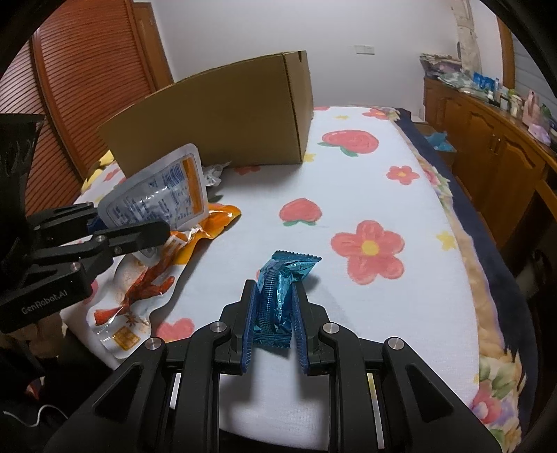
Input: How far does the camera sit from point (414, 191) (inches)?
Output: Approximately 6.5 inches.
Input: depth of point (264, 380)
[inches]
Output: Approximately 3.7 inches.
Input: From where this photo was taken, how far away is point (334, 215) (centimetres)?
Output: Approximately 16.7 centimetres.
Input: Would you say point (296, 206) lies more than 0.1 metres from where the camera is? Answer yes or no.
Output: Yes.
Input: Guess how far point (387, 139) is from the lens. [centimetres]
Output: Approximately 23.7 centimetres.
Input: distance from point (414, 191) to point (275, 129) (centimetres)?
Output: Approximately 14.9 centimetres.
